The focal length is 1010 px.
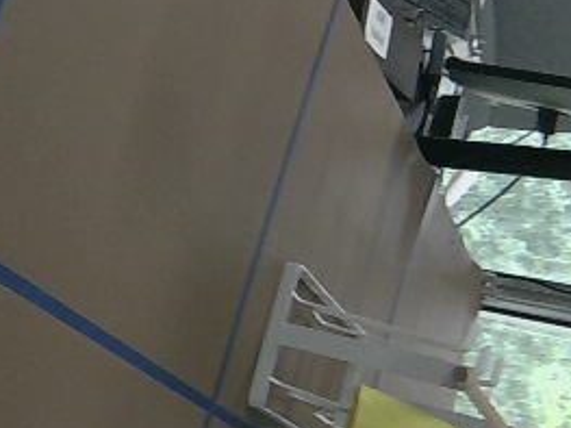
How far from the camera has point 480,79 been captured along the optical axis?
1181mm

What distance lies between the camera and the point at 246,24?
2.544 ft

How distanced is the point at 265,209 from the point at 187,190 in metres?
0.141

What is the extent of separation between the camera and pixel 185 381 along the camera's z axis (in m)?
0.771

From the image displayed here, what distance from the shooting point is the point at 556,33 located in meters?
2.301

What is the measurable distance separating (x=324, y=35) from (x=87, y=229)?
384mm

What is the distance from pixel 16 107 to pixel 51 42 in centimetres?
4.6

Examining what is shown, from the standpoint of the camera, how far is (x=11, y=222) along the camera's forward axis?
0.547 m

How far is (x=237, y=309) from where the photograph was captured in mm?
838

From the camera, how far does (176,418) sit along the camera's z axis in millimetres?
764

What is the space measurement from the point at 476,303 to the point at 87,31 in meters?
1.133

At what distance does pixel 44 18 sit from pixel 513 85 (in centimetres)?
74.7

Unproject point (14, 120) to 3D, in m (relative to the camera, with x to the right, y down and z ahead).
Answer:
(-0.147, -0.051, 0.535)

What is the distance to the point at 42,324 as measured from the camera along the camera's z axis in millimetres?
588

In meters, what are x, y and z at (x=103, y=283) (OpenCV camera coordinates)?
(-0.117, 0.045, 0.644)

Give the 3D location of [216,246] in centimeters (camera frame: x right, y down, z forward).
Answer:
(-5.4, 2.5, 78.4)

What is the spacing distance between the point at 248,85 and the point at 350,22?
21.8 centimetres

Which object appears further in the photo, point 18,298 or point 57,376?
point 57,376

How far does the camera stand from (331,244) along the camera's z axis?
1.013m
